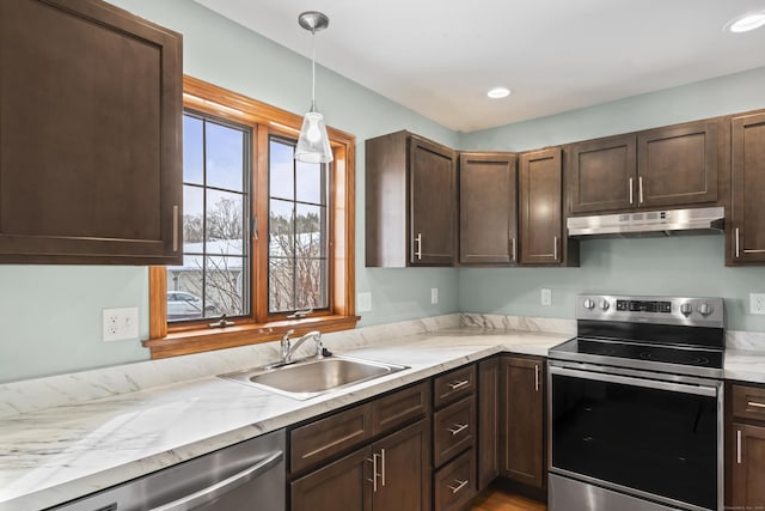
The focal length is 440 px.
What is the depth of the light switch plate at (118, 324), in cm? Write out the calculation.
Opposite edges: (101, 324), (139, 324)
Physical size ≈ 13.9 cm
Size in pixels = 139 - 101 = 38 px
Distance = focal length · physical size / size in pixels = 440 · 13.9 / 38 = 160.9 cm
